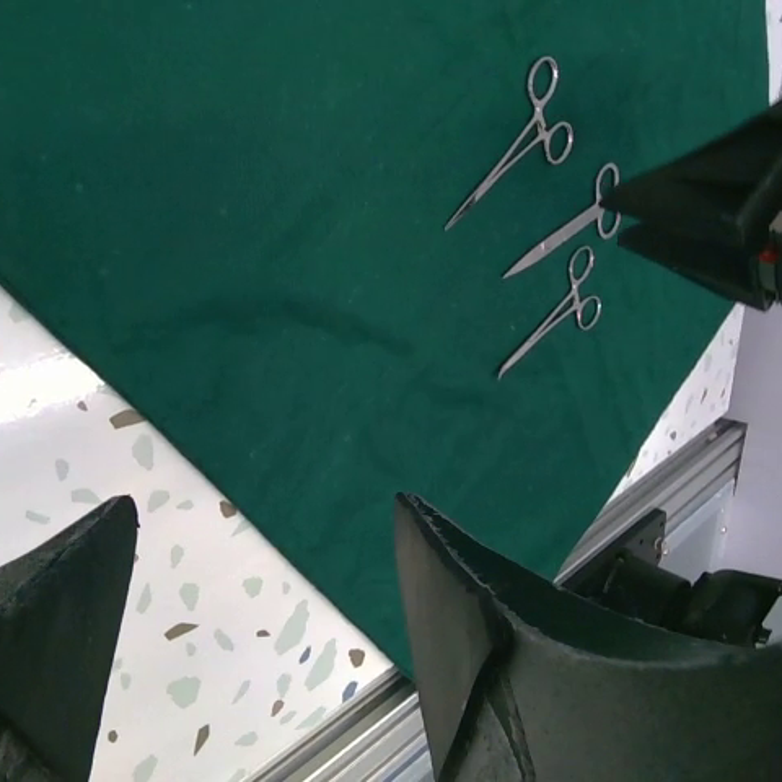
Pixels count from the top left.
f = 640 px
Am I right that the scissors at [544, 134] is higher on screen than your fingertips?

yes

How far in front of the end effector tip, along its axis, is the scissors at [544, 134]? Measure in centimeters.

29.8cm

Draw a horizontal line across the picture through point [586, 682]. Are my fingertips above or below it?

above

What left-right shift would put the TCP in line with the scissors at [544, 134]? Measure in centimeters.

16.1cm to the right

